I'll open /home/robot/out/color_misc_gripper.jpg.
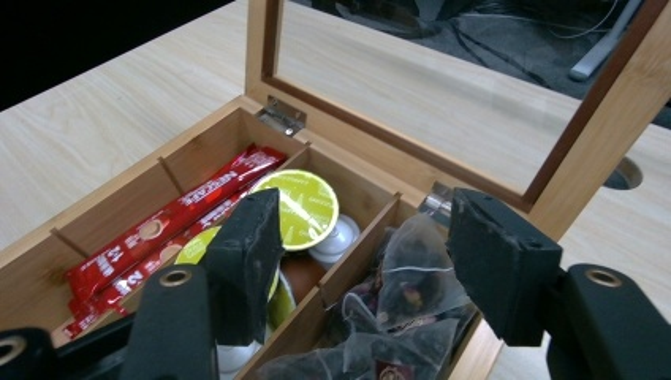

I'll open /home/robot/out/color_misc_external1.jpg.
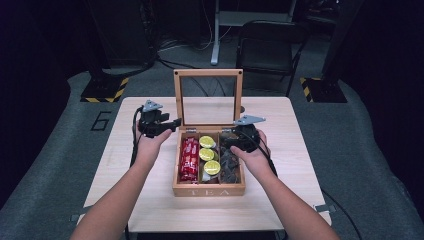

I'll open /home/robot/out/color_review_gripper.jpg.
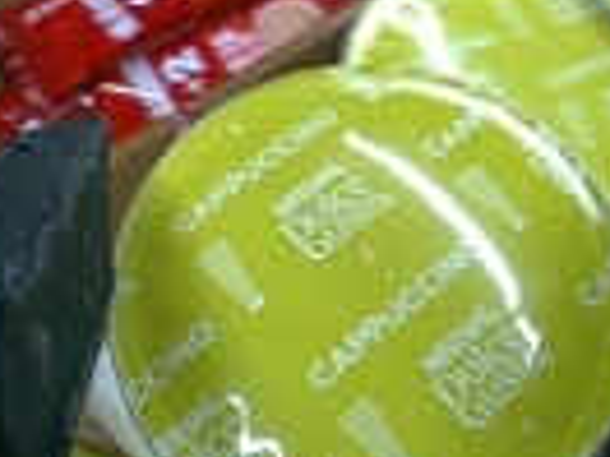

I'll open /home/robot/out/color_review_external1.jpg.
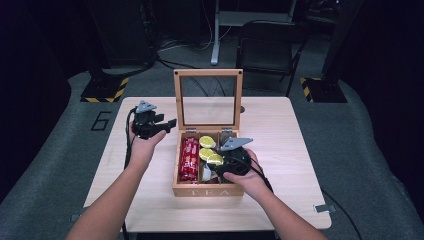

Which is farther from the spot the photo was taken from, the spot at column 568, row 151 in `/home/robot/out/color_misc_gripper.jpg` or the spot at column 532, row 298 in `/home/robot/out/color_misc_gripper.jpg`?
The spot at column 568, row 151 in `/home/robot/out/color_misc_gripper.jpg` is the farther one.
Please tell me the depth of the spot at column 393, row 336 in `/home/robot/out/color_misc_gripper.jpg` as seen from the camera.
I'd estimate 15.6 cm.
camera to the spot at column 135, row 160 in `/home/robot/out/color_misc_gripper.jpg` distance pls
The spot at column 135, row 160 in `/home/robot/out/color_misc_gripper.jpg` sits about 33.1 cm away.
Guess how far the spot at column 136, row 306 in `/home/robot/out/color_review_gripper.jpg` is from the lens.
That's 9.8 cm.
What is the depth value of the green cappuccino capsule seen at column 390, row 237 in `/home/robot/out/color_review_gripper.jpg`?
Close to 9.7 cm.
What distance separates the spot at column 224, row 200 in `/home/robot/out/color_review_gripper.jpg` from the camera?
Roughly 10.0 cm from the viewpoint.
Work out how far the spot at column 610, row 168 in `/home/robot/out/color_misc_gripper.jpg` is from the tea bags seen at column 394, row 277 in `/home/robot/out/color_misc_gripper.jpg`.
Around 10.4 cm, point to point.
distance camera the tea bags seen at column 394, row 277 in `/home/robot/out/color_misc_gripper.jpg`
17.0 cm or so.
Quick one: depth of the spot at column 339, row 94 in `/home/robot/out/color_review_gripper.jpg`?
Close to 10.4 cm.
